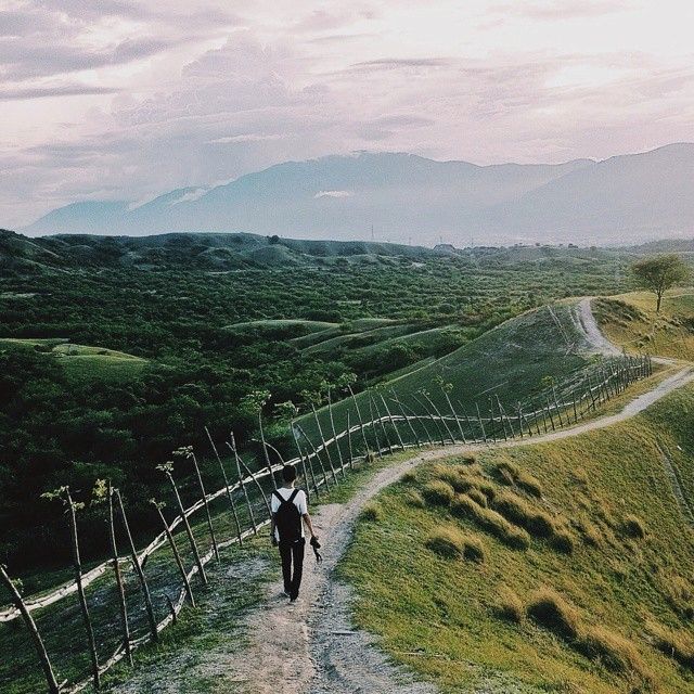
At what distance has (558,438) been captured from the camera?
31578 mm

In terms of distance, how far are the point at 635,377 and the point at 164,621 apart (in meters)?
40.0

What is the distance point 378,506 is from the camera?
68.6 feet

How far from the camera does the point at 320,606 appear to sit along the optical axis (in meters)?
14.2

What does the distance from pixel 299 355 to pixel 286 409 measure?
87.9ft

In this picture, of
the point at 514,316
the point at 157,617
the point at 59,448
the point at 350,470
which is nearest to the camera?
the point at 157,617

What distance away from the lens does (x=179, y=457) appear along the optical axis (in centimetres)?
4044

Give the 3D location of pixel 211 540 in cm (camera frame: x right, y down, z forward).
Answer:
(-360, 516, 1806)

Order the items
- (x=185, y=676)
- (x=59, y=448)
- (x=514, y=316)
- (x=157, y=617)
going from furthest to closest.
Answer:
1. (x=514, y=316)
2. (x=59, y=448)
3. (x=157, y=617)
4. (x=185, y=676)

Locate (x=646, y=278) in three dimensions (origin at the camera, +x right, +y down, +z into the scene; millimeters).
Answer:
(32300, -7418, 72938)

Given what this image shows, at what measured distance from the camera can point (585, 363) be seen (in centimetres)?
4884

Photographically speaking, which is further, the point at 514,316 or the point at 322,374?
the point at 514,316

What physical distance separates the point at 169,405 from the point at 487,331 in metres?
32.1

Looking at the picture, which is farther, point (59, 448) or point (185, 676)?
point (59, 448)

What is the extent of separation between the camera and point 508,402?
45031mm

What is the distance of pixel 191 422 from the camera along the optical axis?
4566 cm

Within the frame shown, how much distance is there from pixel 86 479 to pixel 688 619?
28.8 meters

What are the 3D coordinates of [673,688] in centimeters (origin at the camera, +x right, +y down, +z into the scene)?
(794, 828, 1644)

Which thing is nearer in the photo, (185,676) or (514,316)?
(185,676)

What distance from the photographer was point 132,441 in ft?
140

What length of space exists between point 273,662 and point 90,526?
21.8 metres

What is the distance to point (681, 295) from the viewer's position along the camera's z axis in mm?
79938

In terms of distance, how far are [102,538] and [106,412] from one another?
18.4 metres
